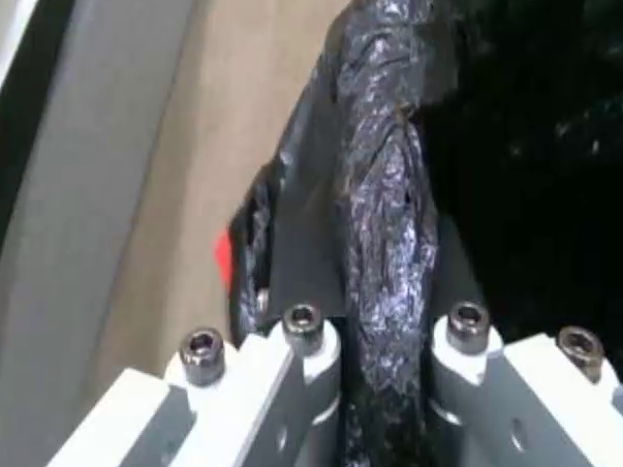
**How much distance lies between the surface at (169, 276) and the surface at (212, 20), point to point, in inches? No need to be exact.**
12 in

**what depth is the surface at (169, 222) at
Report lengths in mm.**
605 mm

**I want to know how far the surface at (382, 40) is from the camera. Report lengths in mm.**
123 mm

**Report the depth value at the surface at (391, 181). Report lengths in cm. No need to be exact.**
11 cm

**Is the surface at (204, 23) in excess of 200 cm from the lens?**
no

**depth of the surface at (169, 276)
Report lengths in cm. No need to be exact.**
58 cm

